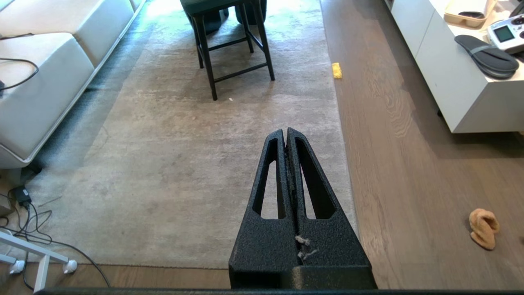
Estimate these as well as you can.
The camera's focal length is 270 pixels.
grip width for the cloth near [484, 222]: 10.9 cm.
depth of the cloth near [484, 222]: 100.8 cm.
